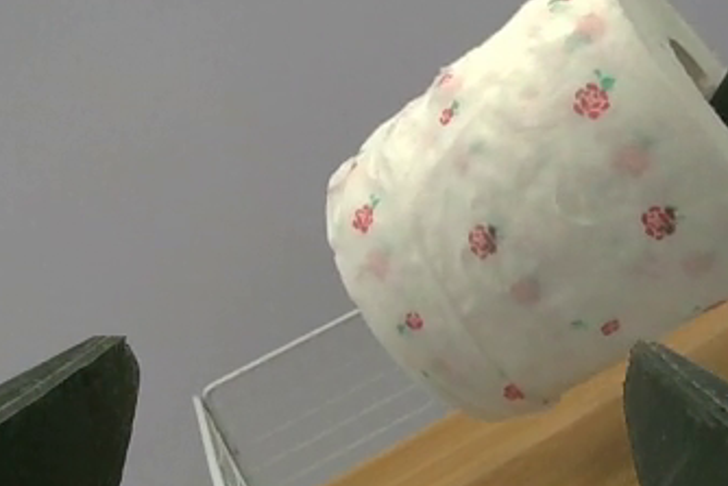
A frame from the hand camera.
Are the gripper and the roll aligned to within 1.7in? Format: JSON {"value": false}
